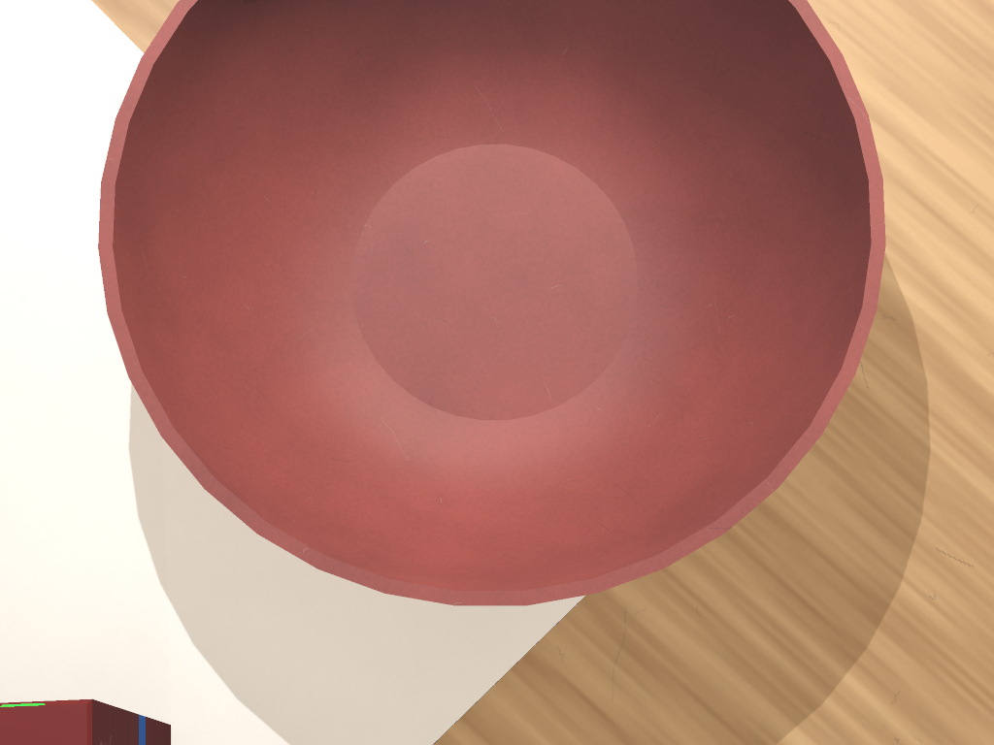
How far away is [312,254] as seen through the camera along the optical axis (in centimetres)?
47.8

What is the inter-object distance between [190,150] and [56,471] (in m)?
0.08

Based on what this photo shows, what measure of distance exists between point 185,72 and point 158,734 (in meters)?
0.14

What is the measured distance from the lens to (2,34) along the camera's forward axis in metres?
0.50

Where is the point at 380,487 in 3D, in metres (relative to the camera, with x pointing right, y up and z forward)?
(-0.026, -0.025, 0.455)

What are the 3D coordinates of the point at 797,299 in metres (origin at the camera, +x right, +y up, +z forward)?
(0.065, 0.016, 0.450)

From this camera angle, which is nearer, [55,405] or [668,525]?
[668,525]

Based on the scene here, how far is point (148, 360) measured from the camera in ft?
1.40

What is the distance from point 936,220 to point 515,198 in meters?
0.10

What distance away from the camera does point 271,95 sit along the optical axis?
0.47 m

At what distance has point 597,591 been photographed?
410mm

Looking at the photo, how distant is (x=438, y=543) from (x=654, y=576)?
0.184 feet

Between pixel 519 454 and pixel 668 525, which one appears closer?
pixel 668 525

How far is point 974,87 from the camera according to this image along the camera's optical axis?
1.618 feet

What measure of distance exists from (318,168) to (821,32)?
12.0 cm

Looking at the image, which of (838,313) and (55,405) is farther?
(55,405)

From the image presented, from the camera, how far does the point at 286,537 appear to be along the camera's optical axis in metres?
0.41

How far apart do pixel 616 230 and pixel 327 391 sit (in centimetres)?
7.6

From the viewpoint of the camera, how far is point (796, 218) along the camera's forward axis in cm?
45.4

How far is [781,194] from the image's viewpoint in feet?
1.50

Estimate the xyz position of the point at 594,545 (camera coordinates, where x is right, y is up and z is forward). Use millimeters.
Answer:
(20, -36, 435)
